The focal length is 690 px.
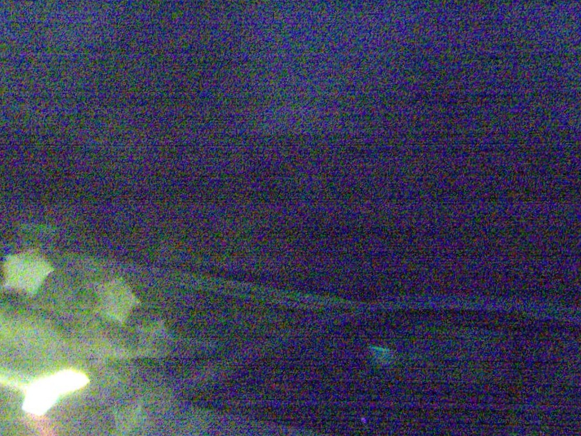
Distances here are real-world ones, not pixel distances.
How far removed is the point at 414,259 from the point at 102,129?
34.9ft

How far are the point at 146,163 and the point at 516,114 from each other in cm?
1086

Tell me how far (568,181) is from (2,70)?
2123 centimetres

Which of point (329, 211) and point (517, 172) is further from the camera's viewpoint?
point (329, 211)

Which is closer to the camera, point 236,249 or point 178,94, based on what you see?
point 236,249

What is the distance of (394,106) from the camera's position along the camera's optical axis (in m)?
18.1

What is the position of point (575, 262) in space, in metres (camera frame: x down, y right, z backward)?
(1.01, 6.60, -17.14)

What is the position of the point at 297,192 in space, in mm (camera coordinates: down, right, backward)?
(-779, 137, -22197)

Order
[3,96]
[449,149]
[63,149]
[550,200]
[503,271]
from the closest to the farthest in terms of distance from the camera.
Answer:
[449,149], [550,200], [503,271], [63,149], [3,96]

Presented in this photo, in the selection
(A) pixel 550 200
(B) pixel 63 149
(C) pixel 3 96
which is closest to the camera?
(A) pixel 550 200

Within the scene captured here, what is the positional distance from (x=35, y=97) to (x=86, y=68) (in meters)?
4.65

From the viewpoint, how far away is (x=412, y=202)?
1947cm

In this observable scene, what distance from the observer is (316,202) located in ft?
75.2

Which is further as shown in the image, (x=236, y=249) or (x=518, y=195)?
(x=518, y=195)

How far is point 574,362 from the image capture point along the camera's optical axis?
7.45 ft

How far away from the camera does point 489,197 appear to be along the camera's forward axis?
1895cm

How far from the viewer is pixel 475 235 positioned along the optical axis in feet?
58.0

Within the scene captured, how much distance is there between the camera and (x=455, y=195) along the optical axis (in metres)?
19.2

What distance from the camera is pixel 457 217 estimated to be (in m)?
19.2

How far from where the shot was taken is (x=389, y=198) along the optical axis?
2017cm

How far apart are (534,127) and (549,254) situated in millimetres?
2959

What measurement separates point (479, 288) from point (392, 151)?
409 centimetres

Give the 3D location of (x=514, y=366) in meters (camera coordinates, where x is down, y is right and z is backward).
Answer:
(0.46, 0.71, -2.31)
